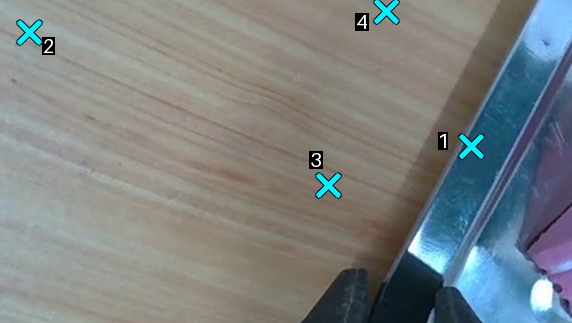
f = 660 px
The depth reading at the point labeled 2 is 13.1 cm.
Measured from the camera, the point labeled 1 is 14.1 cm away.
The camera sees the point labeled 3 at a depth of 14.4 cm.
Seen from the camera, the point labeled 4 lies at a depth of 14.0 cm.
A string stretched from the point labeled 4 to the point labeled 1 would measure 3.4 cm.
